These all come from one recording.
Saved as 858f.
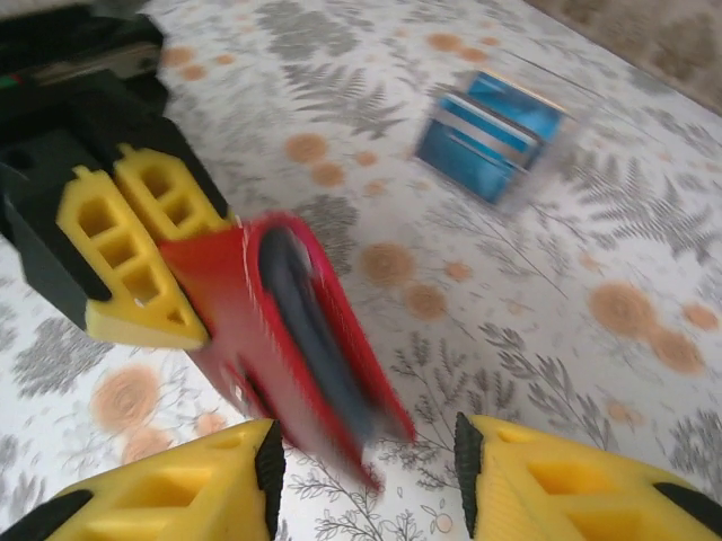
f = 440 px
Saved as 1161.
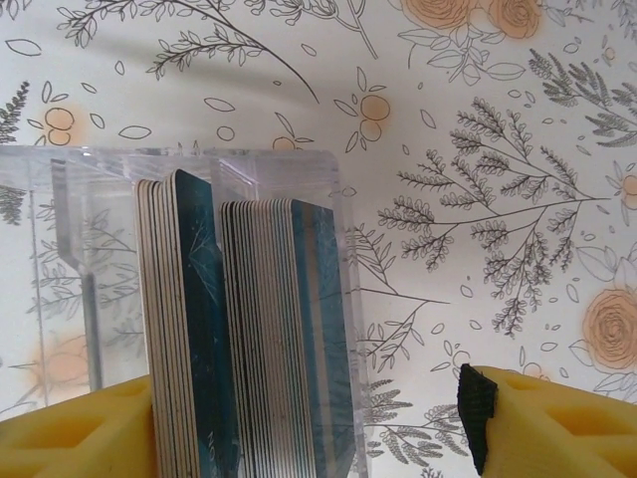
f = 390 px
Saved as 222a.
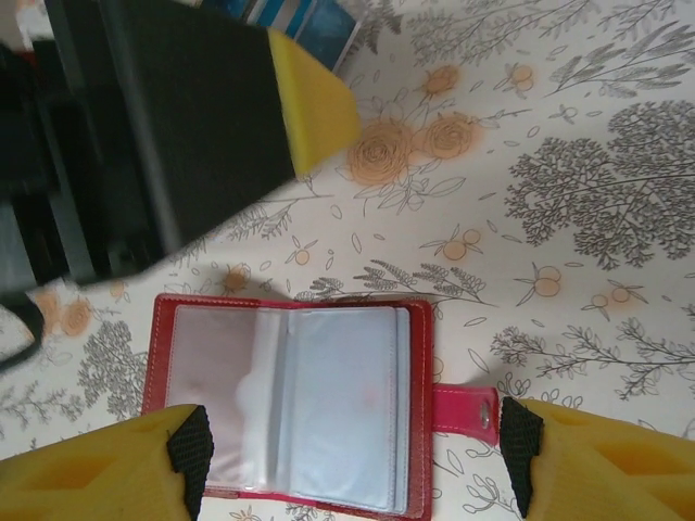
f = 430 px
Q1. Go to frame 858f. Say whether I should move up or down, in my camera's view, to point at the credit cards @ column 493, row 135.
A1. up

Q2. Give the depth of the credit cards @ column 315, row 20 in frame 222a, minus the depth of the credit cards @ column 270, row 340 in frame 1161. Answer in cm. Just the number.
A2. 17.8

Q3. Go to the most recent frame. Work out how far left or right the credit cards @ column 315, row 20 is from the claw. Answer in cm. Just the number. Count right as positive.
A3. -2.1

